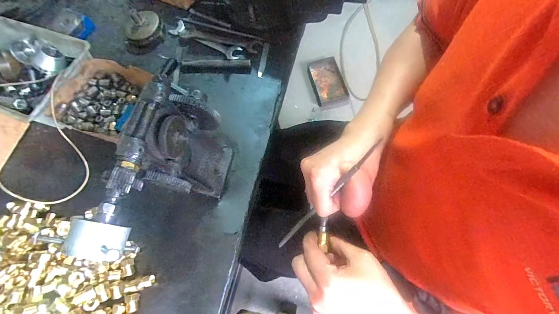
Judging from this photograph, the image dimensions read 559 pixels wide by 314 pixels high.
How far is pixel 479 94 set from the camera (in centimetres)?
19.6

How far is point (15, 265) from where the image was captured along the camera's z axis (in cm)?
36.7

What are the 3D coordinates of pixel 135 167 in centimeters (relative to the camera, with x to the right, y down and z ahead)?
(-14.7, 1.1, 27.1)

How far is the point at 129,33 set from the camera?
535 millimetres

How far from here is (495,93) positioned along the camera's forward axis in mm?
183

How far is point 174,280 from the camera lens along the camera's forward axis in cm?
38.2

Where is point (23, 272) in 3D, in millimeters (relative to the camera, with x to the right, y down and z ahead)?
(-341, 155, 355)

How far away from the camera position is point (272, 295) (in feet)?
2.934

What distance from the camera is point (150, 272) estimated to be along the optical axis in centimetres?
38.8

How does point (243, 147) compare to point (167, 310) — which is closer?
point (167, 310)

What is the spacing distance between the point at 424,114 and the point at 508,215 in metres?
0.118

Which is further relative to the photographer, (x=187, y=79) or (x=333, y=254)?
(x=187, y=79)

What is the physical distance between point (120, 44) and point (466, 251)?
0.691 m

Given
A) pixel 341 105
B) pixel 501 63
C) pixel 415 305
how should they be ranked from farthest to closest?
1. pixel 341 105
2. pixel 415 305
3. pixel 501 63

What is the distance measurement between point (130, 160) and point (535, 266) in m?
0.334

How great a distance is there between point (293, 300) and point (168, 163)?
0.751 metres

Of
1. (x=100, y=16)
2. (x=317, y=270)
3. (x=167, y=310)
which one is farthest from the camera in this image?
(x=100, y=16)

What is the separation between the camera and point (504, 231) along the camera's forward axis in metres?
0.188

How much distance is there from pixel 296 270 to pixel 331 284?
5.0 centimetres

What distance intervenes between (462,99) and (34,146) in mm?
670

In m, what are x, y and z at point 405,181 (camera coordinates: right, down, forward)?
(0.141, 0.027, 0.297)

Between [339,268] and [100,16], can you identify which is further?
[100,16]

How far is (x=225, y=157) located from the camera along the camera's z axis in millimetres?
440
